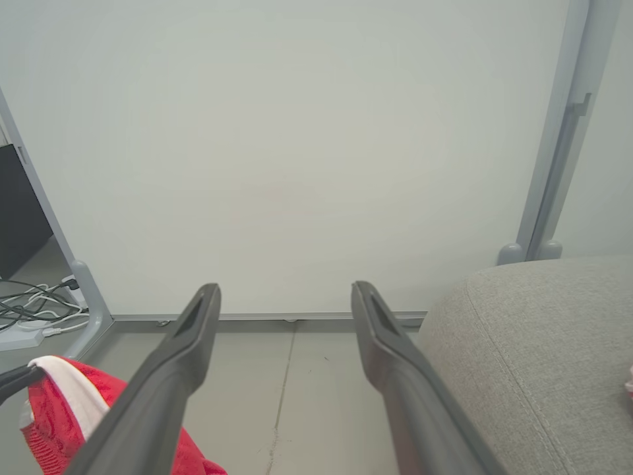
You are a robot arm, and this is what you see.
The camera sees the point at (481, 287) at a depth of thirty-eight centimetres.
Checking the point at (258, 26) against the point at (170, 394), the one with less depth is the point at (170, 394).
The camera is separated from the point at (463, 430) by six centimetres.
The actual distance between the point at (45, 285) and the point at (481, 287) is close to one hundred thirty-seven centimetres.
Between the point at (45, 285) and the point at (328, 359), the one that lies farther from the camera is the point at (45, 285).
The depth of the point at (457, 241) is sixty-seven centimetres.
